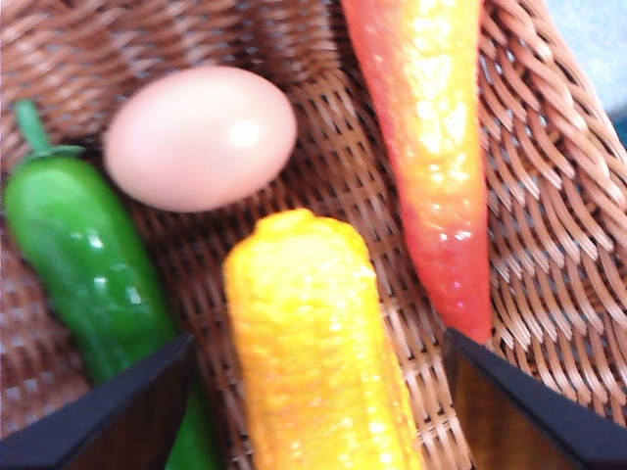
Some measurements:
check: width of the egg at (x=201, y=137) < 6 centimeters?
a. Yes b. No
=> a.
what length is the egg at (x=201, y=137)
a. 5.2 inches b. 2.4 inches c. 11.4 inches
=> b.
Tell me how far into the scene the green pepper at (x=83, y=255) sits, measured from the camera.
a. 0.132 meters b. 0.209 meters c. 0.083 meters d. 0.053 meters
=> a.
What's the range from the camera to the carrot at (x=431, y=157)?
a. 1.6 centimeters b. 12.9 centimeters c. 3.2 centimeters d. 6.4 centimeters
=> b.
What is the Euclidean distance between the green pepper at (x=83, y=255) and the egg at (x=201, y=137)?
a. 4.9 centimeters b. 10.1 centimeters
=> a.
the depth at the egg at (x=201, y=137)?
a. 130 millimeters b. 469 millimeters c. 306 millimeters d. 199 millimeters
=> a.
